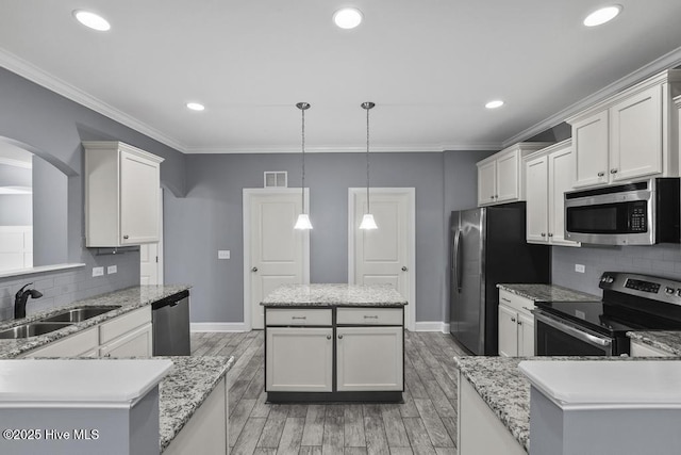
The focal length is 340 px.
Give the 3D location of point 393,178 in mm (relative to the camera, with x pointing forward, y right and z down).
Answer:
(4922, 767, -713)

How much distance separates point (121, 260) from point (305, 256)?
227 cm

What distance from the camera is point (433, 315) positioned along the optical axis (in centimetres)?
491

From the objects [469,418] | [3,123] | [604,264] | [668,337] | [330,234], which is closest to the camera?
[469,418]

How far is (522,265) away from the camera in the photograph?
366 centimetres

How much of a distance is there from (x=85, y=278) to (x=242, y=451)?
202 cm

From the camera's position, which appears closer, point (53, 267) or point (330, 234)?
point (53, 267)

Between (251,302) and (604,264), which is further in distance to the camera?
(251,302)

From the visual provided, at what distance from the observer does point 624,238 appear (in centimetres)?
221

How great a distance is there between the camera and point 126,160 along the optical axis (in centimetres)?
306

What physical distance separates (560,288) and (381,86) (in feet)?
8.73

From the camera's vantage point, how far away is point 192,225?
4.98 meters

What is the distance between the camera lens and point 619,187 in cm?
228

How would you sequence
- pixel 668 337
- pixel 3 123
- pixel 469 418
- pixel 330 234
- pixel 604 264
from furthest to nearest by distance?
pixel 330 234 > pixel 604 264 > pixel 3 123 > pixel 668 337 > pixel 469 418

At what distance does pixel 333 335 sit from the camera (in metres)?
2.84

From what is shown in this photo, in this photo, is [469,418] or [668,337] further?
[668,337]

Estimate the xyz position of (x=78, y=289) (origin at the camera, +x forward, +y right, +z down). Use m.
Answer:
(2.89, -2.24, 0.53)

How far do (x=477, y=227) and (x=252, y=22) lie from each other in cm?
302

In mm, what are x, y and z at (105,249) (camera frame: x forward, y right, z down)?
(3193, -2217, 211)

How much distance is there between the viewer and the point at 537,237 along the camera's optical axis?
3.37 m

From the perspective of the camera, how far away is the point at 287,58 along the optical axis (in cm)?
233

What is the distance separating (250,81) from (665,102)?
2.76m

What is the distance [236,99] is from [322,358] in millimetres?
2420
